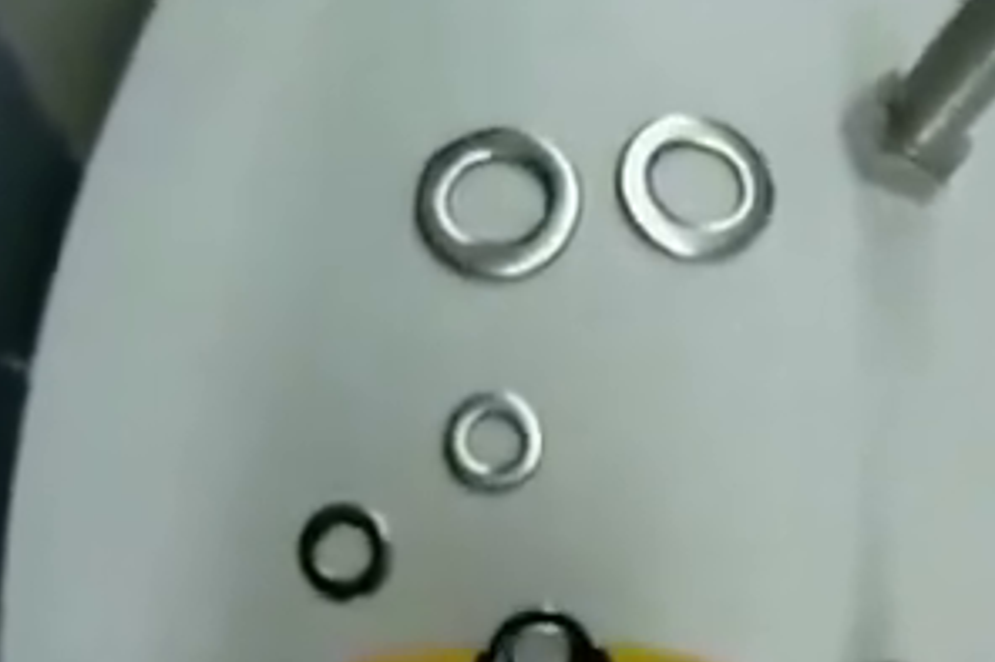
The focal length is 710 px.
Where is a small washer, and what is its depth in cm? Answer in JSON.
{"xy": [485, 408], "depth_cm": 14.1}
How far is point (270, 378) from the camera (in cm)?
14.3
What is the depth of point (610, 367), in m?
0.143
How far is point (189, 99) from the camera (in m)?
0.165
